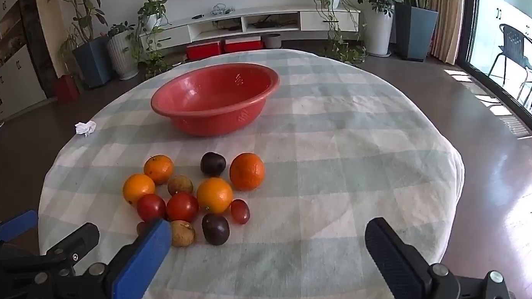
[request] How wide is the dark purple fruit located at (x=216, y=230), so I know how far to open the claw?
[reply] 2.4 cm
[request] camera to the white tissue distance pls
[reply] 37.5 cm
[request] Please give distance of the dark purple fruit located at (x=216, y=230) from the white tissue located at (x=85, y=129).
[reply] 38.8 cm
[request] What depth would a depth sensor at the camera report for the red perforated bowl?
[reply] 41.5 cm
